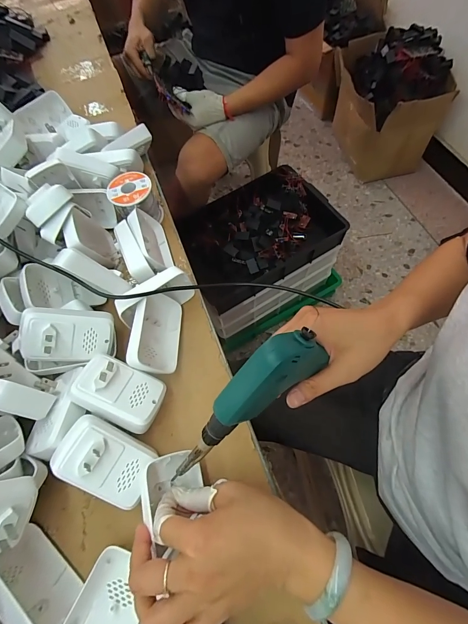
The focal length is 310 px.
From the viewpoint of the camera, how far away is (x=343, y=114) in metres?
1.34

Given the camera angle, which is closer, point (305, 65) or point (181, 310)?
point (181, 310)

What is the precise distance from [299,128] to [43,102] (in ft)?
4.54

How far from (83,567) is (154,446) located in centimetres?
12.2

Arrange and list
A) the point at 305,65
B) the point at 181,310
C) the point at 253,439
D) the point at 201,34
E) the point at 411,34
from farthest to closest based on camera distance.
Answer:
the point at 411,34 > the point at 201,34 > the point at 305,65 > the point at 181,310 > the point at 253,439

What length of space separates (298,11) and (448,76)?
2.107 feet

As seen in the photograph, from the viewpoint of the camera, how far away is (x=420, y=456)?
1.064 ft

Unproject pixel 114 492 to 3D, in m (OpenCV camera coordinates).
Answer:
(-0.114, 0.170, 0.301)

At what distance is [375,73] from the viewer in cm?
120.3

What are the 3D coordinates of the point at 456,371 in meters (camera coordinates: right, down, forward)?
(0.177, 0.047, 0.248)

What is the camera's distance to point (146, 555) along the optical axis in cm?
25.1

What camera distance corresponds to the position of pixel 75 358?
1.176ft

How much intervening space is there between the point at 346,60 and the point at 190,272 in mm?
1497

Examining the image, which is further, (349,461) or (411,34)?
(411,34)

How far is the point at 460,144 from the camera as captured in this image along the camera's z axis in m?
1.32

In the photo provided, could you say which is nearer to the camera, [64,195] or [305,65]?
[64,195]

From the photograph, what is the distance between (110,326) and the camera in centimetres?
36.5

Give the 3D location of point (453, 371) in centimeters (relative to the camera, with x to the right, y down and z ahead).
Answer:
(17.7, 4.7, 25.1)

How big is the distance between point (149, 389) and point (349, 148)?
4.833 feet

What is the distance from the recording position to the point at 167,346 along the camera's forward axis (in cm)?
39.1

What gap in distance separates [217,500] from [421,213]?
1494 mm

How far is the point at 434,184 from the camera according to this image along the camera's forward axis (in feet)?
4.61

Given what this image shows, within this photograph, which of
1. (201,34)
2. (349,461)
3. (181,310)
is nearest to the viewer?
(181,310)
